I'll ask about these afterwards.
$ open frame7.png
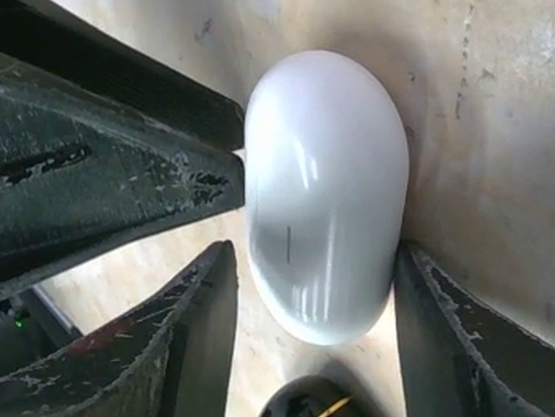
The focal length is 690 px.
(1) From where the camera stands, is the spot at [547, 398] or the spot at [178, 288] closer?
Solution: spot at [547, 398]
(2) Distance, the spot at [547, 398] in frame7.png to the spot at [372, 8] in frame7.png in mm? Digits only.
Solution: 84
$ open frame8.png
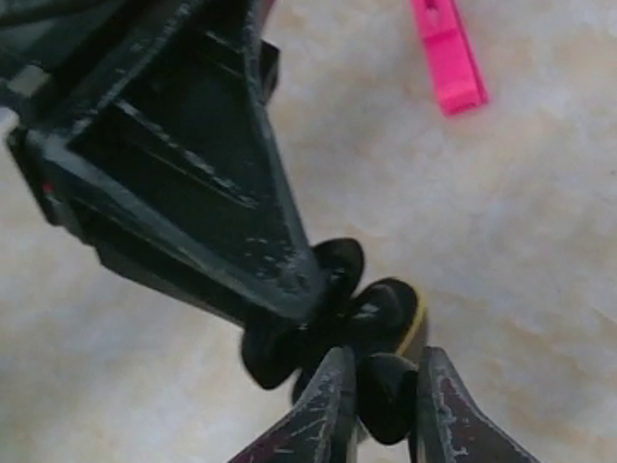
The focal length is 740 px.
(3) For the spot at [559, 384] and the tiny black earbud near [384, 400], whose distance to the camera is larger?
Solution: spot at [559, 384]
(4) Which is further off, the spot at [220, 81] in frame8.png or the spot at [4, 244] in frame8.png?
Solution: spot at [4, 244] in frame8.png
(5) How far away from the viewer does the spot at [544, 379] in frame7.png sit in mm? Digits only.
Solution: 77
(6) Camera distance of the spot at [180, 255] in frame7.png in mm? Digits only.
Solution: 261
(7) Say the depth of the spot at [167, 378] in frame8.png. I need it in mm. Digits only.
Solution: 435
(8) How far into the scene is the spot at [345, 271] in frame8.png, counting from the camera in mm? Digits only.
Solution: 225
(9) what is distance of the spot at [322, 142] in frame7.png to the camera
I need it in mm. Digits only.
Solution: 126
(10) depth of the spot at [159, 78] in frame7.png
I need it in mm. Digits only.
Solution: 171
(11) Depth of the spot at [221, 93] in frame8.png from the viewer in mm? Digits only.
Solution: 232
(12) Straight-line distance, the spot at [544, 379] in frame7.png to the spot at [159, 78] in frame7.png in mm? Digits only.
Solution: 122
